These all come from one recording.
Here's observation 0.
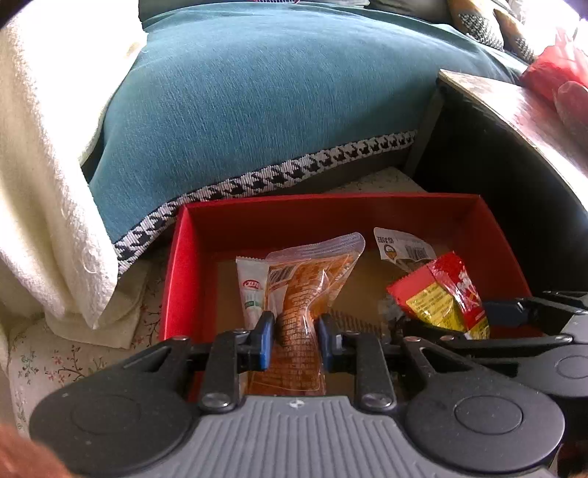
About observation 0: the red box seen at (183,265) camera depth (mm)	187
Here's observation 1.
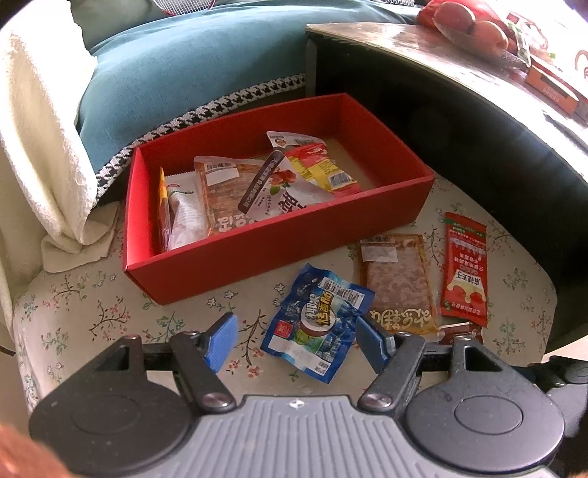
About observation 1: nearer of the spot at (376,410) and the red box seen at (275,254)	spot at (376,410)
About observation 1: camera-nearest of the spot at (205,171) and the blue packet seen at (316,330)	blue packet seen at (316,330)
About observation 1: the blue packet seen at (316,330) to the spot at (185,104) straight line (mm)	293
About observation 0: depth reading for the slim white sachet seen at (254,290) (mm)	205
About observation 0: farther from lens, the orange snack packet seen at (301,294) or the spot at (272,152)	spot at (272,152)
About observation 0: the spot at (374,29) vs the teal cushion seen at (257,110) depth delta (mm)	102
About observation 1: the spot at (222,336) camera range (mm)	114
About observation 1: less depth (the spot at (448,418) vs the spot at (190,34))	spot at (448,418)
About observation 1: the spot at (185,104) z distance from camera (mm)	277
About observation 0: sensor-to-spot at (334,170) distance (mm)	263
